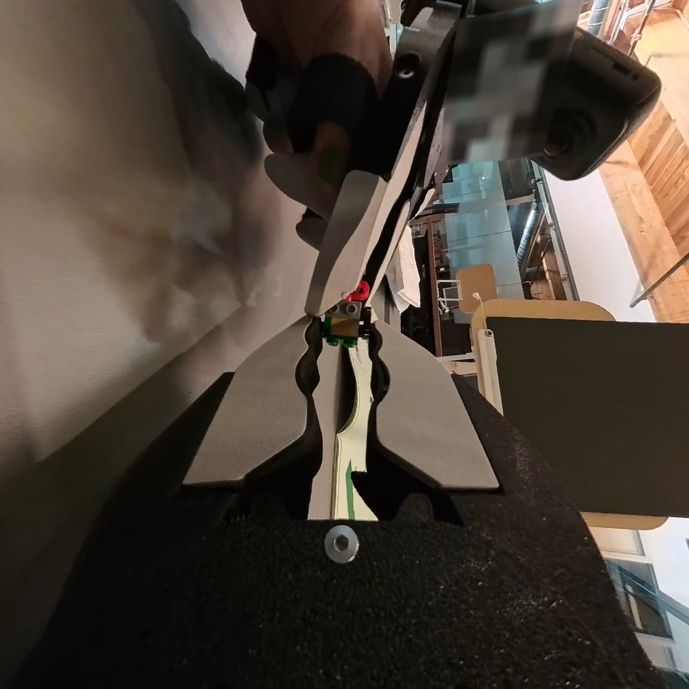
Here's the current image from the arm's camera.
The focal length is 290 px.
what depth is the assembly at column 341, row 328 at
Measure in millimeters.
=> 130 millimeters.
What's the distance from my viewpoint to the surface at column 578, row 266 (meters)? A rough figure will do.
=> 3.71 meters.
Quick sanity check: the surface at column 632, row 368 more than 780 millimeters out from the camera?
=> No.
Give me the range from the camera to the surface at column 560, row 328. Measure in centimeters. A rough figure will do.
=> 48 centimeters.
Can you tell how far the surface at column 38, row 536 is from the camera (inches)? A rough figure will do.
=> 3 inches.
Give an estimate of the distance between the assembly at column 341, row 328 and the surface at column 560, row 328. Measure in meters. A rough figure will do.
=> 0.51 meters.
